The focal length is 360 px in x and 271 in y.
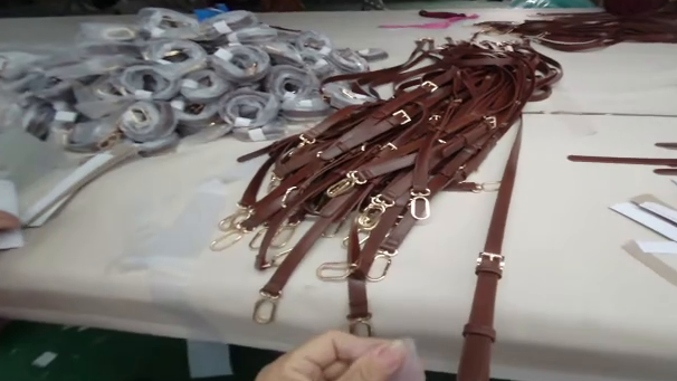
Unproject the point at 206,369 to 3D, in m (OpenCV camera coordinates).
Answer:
(-0.161, 0.304, 0.546)

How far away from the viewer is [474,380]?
0.24m

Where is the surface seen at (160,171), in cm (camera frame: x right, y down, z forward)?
(-27.6, -4.5, 64.7)

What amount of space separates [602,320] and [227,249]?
43.1 cm

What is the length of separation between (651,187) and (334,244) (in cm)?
45.4

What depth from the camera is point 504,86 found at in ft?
2.17

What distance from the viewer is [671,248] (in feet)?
1.19

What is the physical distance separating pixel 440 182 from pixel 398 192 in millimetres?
79

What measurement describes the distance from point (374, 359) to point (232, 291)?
246mm

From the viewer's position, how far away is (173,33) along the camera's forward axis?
0.72 m

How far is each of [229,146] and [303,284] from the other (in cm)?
38.9

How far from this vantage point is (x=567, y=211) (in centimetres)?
43.5

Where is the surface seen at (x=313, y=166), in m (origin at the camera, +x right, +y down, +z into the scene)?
(-0.033, -0.049, 0.537)

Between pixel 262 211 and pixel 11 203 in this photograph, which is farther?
pixel 11 203

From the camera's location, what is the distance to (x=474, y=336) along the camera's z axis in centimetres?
27.1

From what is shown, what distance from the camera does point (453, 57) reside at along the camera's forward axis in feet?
3.04

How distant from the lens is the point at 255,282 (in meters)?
0.44

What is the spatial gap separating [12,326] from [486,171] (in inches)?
61.13

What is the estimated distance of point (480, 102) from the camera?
24.33 inches
